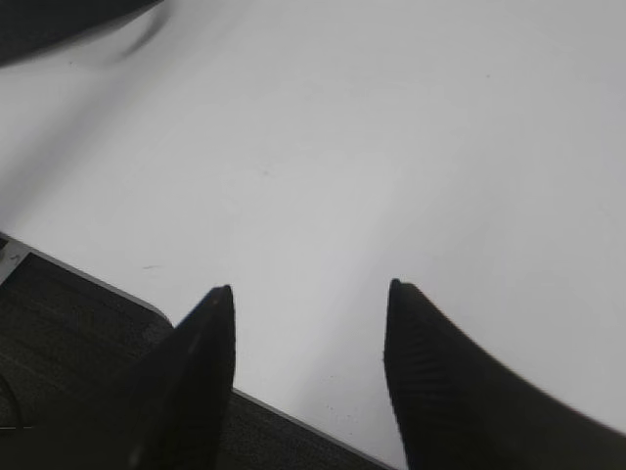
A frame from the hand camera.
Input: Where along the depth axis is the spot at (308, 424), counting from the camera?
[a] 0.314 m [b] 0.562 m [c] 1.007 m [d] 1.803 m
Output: a
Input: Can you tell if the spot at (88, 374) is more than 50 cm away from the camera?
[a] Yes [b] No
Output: a
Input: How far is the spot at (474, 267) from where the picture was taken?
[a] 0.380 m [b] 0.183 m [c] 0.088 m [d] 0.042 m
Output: a
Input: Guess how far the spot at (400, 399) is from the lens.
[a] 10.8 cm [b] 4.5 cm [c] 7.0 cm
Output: a
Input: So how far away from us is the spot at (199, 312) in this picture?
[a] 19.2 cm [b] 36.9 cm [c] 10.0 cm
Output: c
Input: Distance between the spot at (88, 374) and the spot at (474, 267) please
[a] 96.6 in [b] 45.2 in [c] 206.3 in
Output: b
